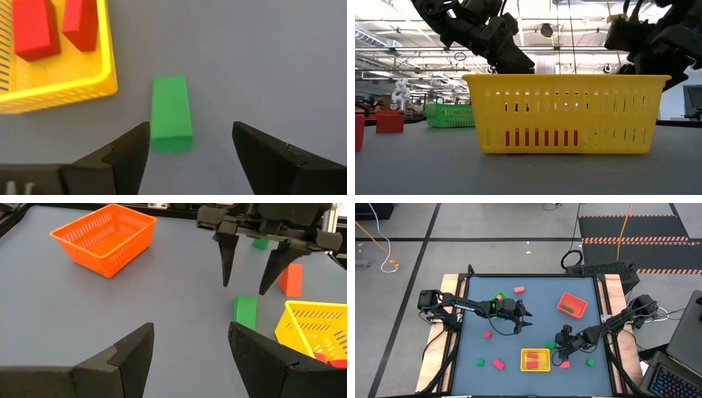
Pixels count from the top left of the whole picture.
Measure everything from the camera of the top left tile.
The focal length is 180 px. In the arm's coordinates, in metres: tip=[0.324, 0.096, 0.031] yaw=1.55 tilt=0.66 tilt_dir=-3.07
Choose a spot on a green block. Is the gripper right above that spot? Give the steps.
Green block: pixel (171, 112)
Spot straight below the gripper: (191, 130)
Gap right in the picture ≈ -0.014 m
Gap up in the picture ≈ 0.014 m
Picture right, in the arm's axes = (cos(yaw), sin(yaw)) = (cos(1.55), sin(1.55)) = (0.021, 1.000)
Picture up, in the arm's axes = (-sin(yaw), cos(yaw)) = (-1.000, 0.021)
Move = gap right × picture right + gap up × picture up = -0.014 × (0.021, 1.000) + 0.014 × (-1.000, 0.021) = (-0.014, -0.014) m
Target = tip + move = (0.324, 0.096) + (-0.014, -0.014) = (0.310, 0.082) m
Distance to move = √((-0.014)² + (-0.014)²) = 0.01980 m
Lined up (within 0.02 m)? 0.01980 < 0.02, so yes
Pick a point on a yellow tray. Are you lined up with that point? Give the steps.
Yellow tray: pixel (59, 89)
Spot straight below the gripper: (191, 130)
Gap right in the picture ≈ -0.075 m
Gap up in the picture ≈ 0.019 m
Picture right, in the arm's axes = (cos(yaw), sin(yaw)) = (cos(1.55), sin(1.55)) = (0.021, 1.000)
Picture up, in the arm's axes = (-sin(yaw), cos(yaw)) = (-1.000, 0.021)
Move = gap right × picture right + gap up × picture up = -0.075 × (0.021, 1.000) + 0.019 × (-1.000, 0.021) = (-0.021, -0.075) m
Target = tip + move = (0.324, 0.096) + (-0.021, -0.075) = (0.303, 0.021) m
Distance to move = √((-0.021)² + (-0.075)²) = 0.078 m
Lined up (within 0.02 m)? 0.078 ≥ 0.02, so no
